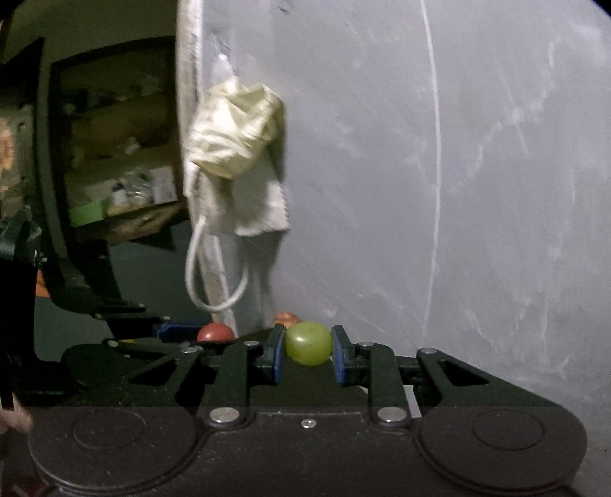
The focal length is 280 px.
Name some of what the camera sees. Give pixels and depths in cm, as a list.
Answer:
- red fruit (216,333): 22.5 cm
- small green fruit (308,343): 13.7 cm

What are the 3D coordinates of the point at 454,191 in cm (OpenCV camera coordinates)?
(13.3, -6.7, 23.3)

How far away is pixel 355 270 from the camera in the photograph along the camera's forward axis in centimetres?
40.0

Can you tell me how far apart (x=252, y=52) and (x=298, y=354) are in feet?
2.115

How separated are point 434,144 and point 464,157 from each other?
0.035 metres

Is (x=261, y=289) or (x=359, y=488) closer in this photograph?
(x=359, y=488)

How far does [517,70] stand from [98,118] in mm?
2154

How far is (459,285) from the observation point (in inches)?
9.92

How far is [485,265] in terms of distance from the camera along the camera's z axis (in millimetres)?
221

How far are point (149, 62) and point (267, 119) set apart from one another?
1795 mm

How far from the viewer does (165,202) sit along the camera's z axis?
1.712 meters

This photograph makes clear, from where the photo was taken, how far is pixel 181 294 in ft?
3.770

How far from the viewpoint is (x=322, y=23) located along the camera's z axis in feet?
0.987

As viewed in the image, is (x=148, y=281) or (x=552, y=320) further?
(x=148, y=281)

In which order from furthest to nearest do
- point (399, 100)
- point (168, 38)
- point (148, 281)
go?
1. point (168, 38)
2. point (148, 281)
3. point (399, 100)

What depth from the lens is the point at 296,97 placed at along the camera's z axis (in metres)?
0.412

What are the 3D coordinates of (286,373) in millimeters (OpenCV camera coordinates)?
(-42, 200, 503)

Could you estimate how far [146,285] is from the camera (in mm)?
1049
